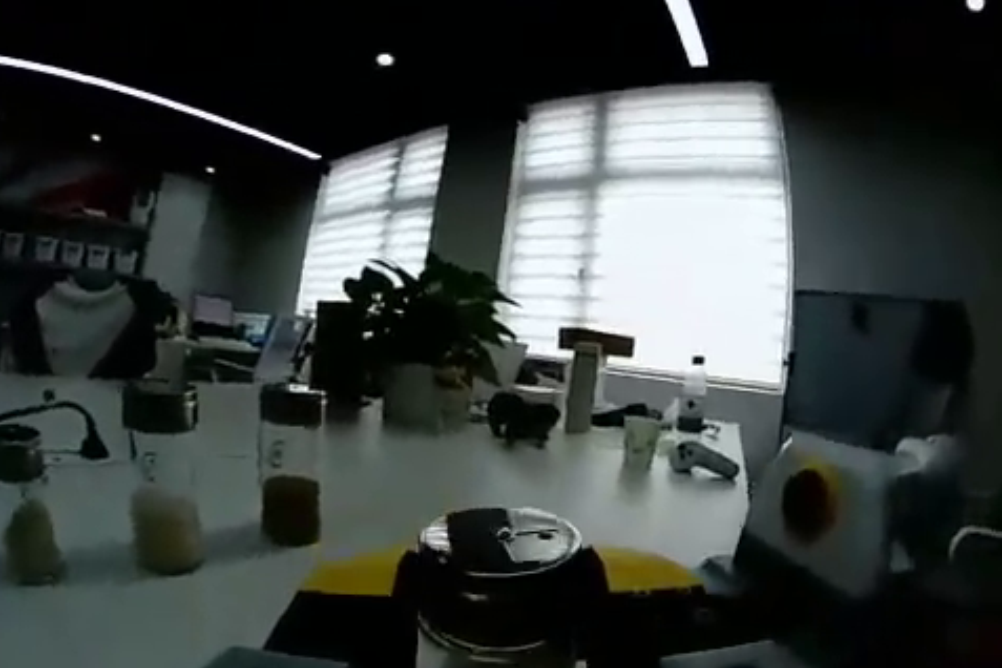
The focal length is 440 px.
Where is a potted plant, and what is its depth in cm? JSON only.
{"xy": [431, 322], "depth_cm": 91.0}
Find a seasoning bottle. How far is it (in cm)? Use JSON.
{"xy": [290, 410], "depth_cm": 29.0}
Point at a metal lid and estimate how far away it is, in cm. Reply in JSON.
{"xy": [156, 406], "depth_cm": 19.7}
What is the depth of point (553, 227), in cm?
261.1
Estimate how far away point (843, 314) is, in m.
1.48
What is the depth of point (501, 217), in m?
2.77
